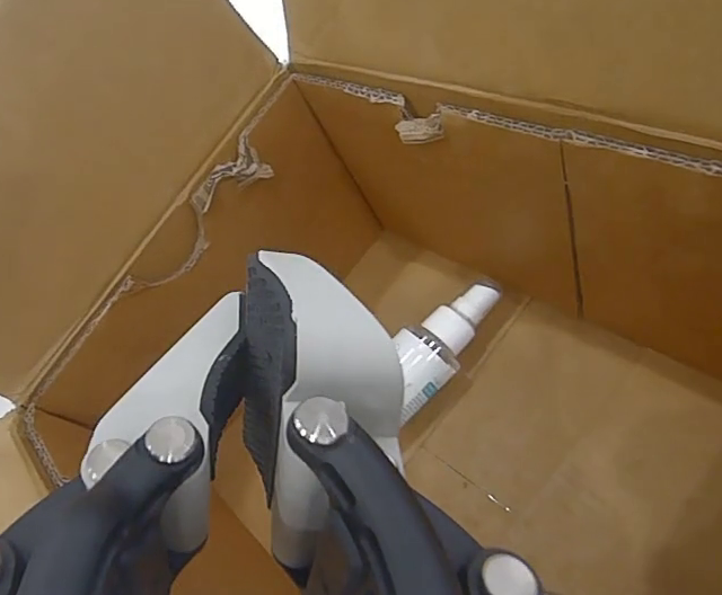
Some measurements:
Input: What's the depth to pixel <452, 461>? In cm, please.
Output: 31.4 centimeters.
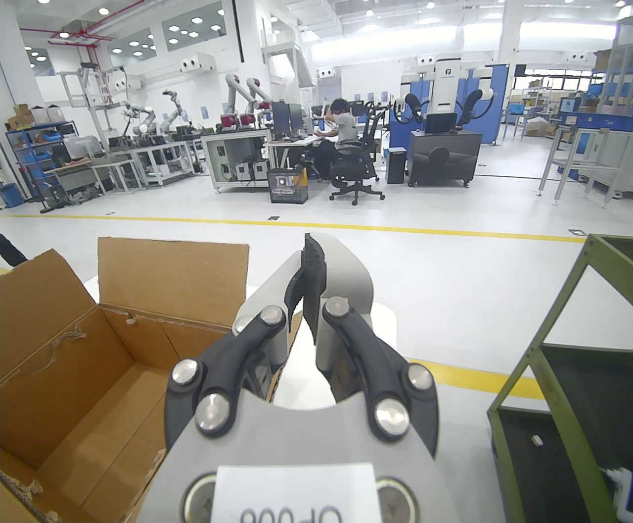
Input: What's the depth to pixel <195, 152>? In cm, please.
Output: 465.2 centimeters.
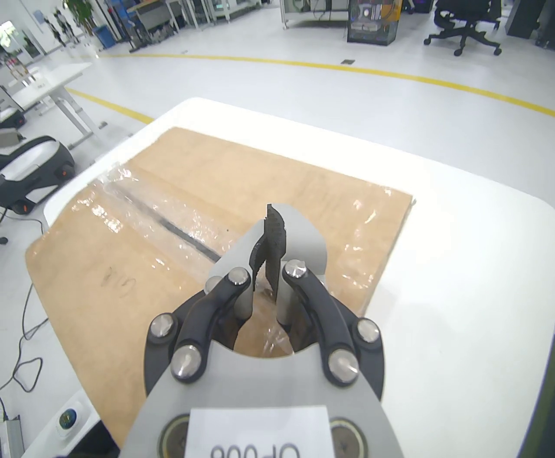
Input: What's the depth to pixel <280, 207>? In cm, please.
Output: 11.5 centimeters.
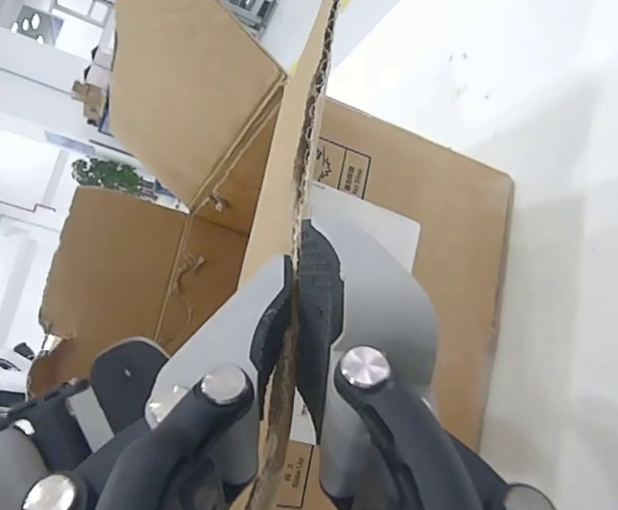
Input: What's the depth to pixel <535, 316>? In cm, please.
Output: 25.4 centimeters.
